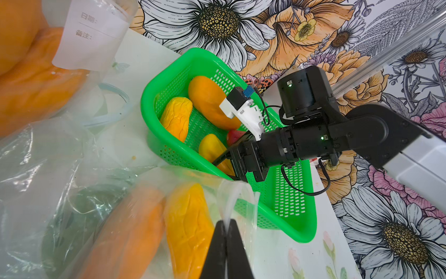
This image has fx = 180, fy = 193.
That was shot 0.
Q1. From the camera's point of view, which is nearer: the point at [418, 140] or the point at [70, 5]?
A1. The point at [70, 5]

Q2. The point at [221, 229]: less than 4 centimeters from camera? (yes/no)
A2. No

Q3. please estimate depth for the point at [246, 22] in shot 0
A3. ~44.8 centimeters

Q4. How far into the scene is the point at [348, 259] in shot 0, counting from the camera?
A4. ~53.4 centimeters

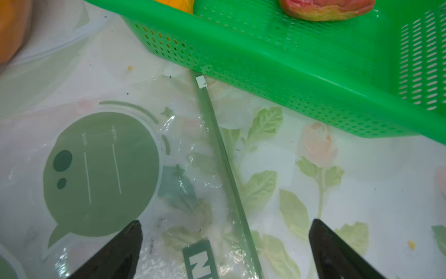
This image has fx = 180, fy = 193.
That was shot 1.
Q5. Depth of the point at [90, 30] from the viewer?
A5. ~21.6 centimeters

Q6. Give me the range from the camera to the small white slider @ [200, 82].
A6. ~20.9 centimeters

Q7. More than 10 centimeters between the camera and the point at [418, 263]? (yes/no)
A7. Yes

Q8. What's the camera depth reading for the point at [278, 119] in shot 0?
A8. ~45.8 centimeters

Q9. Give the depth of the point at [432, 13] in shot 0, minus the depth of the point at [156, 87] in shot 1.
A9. 31.1 centimeters

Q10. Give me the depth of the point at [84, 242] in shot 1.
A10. ~16.5 centimeters

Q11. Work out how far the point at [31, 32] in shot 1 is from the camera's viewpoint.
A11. ~21.0 centimeters

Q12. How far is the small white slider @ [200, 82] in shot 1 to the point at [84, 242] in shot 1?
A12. ~18.2 centimeters

